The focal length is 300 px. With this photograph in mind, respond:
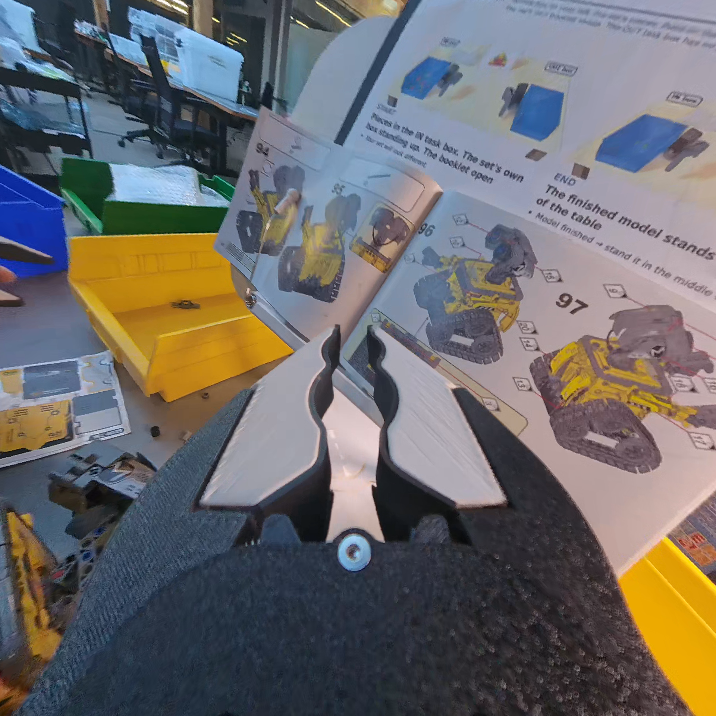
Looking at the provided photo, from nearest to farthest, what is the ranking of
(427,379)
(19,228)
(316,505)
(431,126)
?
1. (427,379)
2. (431,126)
3. (316,505)
4. (19,228)

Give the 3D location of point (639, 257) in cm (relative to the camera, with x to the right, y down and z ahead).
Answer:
(13.2, -4.7, 14.1)

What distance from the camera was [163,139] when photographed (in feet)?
11.841

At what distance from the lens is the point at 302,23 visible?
4.546 meters

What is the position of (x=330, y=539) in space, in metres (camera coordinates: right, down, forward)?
(-0.024, 0.164, 0.272)

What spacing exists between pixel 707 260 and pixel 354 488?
0.981 ft

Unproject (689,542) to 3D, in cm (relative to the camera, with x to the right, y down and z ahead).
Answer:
(32.5, 18.1, 29.4)

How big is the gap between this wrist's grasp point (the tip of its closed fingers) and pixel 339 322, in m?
0.054

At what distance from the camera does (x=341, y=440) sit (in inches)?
13.73

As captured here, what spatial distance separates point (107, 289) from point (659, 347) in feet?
1.757

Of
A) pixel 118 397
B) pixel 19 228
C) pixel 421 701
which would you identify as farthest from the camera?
pixel 19 228

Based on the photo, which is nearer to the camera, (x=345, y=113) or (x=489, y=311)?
(x=489, y=311)

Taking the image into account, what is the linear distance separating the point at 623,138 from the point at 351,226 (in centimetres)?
14.7

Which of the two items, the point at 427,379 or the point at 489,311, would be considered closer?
the point at 427,379

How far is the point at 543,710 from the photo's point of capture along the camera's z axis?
0.037 metres

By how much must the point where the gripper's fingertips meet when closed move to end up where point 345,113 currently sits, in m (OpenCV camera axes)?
(-0.009, -0.168, 0.072)

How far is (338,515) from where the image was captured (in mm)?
290

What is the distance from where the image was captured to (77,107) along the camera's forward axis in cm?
191.7

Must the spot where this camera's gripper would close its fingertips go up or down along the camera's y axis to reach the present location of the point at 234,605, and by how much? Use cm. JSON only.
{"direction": "down", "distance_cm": 5.2}

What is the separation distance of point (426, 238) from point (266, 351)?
0.283 m

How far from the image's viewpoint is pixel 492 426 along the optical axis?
8.2cm

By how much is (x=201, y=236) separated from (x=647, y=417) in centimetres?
52.6

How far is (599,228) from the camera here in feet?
0.489

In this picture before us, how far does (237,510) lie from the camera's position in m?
0.062

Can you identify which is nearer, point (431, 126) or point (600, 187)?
point (600, 187)

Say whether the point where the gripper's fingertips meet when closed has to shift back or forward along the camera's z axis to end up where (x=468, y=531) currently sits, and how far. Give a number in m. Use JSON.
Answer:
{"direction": "back", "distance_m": 0.094}

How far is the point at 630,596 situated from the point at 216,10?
25.384 feet
